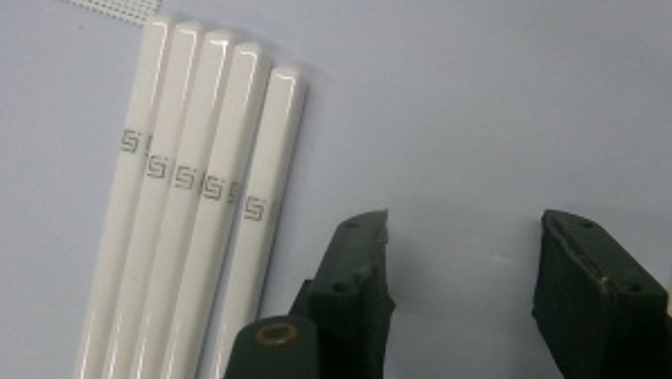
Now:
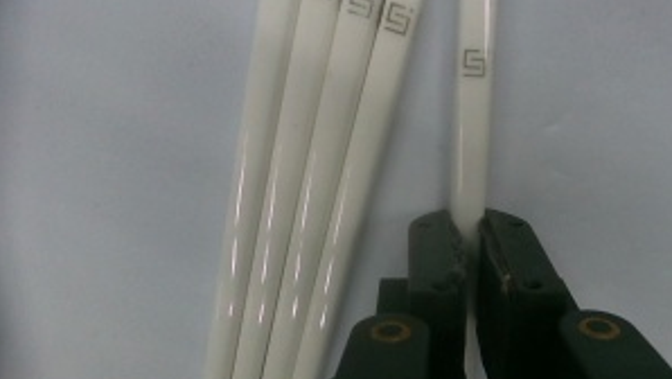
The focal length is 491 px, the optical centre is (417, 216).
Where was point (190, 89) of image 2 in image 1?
[68, 258]
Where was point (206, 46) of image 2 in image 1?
[82, 223]
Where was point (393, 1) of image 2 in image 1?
[210, 174]
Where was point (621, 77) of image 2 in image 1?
[412, 215]
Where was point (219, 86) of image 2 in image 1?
[90, 254]
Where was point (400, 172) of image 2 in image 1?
[229, 314]
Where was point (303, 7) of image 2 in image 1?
[144, 187]
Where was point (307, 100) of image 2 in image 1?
[147, 257]
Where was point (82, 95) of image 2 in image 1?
out of view
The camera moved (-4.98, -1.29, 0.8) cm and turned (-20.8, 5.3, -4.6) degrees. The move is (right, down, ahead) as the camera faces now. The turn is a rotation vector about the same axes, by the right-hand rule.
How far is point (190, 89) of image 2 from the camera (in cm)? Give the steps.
In image 1: (68, 258)
Lens distortion: small
With the camera's turn undone = (68, 258) rotated by (20.8, -5.3, 4.6) degrees = (-20, 38)
Disparity in x = -20 − 190 = -210 px
Pixels from centre = -20 − 417 = -437 px
Depth = (focal length × move right − pixels from centre × move ahead) / disparity = (491 × (-4.98) − (-437) × 0.8) / (-210) = (-2445.18 − (-349.6)) / (-210) = -2095.58 / (-210) = 10.0 cm
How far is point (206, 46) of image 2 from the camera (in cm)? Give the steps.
In image 1: (82, 223)
Lens distortion: small
With the camera's turn undone = (82, 223) rotated by (20.8, -5.3, 4.6) degrees = (-12, -4)
Disparity in x = -12 − 206 = -218 px
Pixels from centre = -12 − 417 = -429 px
Depth = (focal length × move right − pixels from centre × move ahead) / disparity = (491 × (-4.98) − (-429) × 0.8) / (-218) = (-2445.18 − (-343.2)) / (-218) = -2101.98 / (-218) = 9.6 cm
